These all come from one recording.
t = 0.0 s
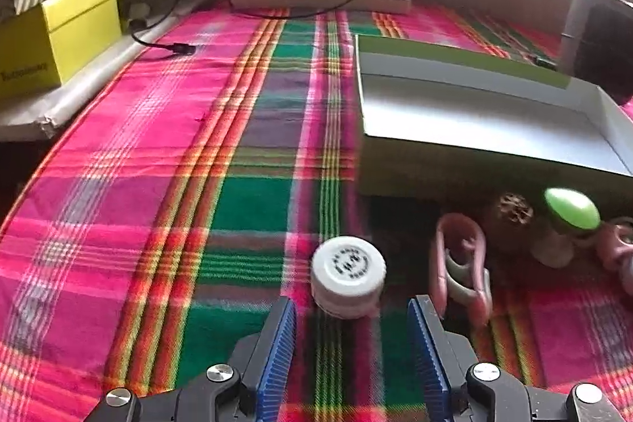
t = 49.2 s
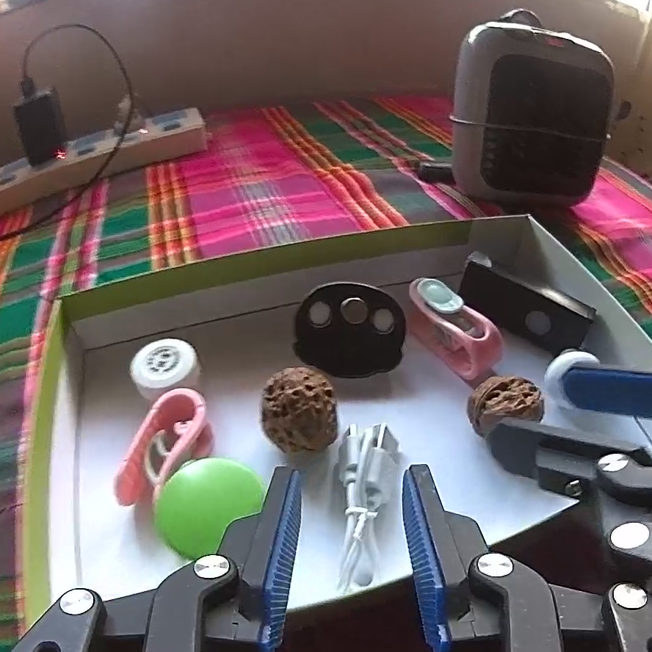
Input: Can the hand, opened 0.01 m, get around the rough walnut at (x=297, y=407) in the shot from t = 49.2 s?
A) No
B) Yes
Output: A
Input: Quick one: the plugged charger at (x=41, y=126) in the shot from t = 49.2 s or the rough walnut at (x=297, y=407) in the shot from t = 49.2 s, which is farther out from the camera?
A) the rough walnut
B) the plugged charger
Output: B
